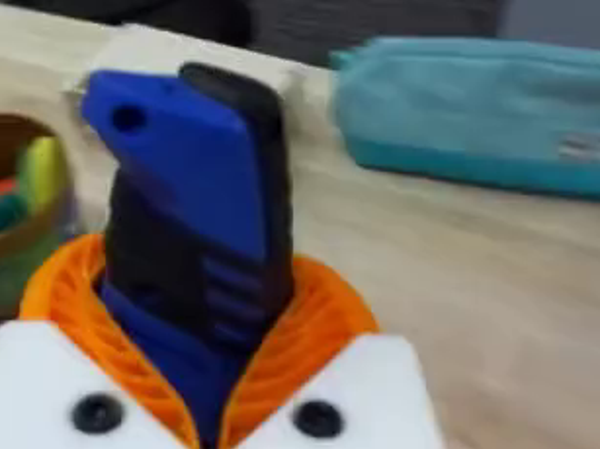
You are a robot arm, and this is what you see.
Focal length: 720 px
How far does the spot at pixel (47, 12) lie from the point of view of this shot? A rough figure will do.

46 inches

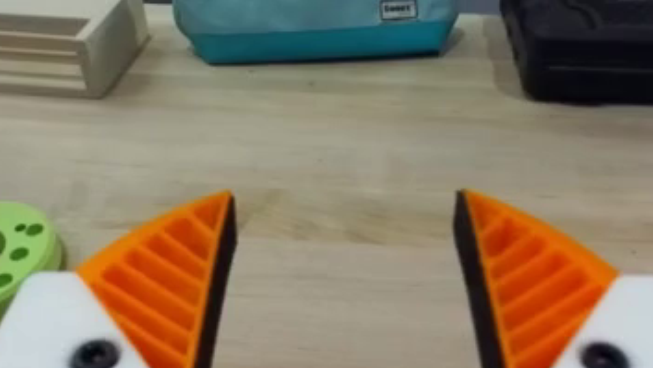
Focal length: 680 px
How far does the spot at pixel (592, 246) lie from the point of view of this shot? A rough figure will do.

16 inches

